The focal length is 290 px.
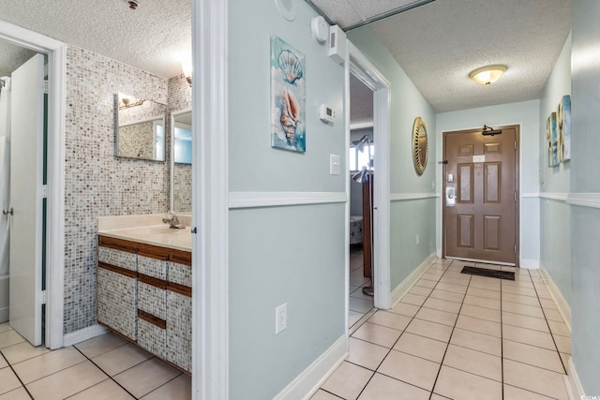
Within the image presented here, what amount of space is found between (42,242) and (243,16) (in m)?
2.08

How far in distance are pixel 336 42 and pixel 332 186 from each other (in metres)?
0.84

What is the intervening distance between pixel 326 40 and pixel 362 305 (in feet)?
7.32

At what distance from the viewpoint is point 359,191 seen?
6.38 meters

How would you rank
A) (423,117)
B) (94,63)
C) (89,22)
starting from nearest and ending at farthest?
(89,22), (94,63), (423,117)

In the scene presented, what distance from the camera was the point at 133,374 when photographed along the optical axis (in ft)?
5.63

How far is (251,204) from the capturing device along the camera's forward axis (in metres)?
1.20

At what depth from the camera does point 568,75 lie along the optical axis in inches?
96.1

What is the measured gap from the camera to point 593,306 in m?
1.24

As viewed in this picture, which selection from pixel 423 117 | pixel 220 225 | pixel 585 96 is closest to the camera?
pixel 220 225

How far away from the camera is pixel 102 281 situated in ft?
6.88

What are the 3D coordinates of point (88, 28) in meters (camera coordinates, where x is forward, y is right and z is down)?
(1.92, -1.38, -1.12)

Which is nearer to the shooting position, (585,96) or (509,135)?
(585,96)

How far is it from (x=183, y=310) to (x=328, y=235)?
2.91 ft

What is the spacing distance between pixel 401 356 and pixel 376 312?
712 millimetres

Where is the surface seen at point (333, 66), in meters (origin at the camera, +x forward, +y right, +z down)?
(1.78, 0.20, -0.81)

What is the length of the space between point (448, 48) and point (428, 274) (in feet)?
8.57

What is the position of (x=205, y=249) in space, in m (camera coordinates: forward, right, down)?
(1.06, -0.34, 0.18)

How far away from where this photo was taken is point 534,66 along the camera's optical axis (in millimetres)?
3025

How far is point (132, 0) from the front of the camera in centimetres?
168

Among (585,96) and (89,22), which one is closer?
(585,96)

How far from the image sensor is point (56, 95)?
199 centimetres

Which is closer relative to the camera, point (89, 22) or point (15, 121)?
point (89, 22)
